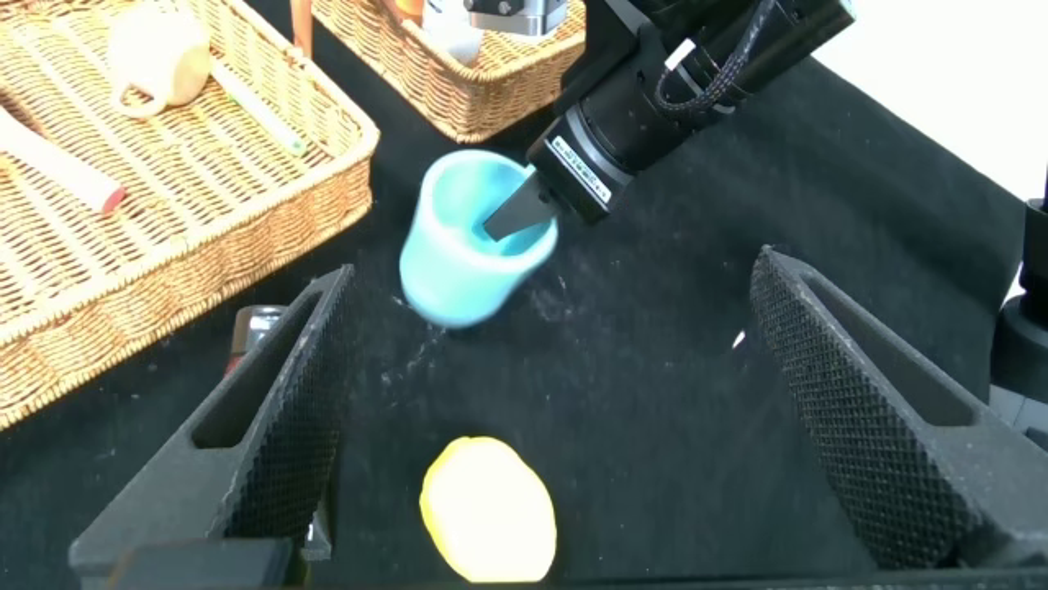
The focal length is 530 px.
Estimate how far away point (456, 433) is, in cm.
32.3
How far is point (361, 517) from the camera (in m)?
0.286
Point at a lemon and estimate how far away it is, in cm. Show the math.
Pixel: (488, 508)
Edges: (420, 509), (554, 509)
Size in the image = 554 - 420 = 134 px
True size ~ 6.7 cm
Distance from the camera = focal length * true size / size in the image = 530 * 6.7 / 134 = 26.5 cm
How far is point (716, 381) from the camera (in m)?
0.392
